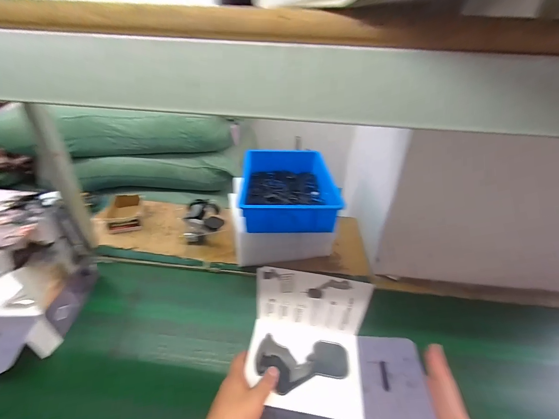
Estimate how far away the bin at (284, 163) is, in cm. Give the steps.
Edge pixels: (237, 202), (344, 202)
True size ≈ 34.0 cm
Apparent size = 344 - 237 = 107 px
Focal length ≈ 270 px
Distance from the camera = focal length * true size / apparent size = 270 * 34.0 / 107 = 85.8 cm
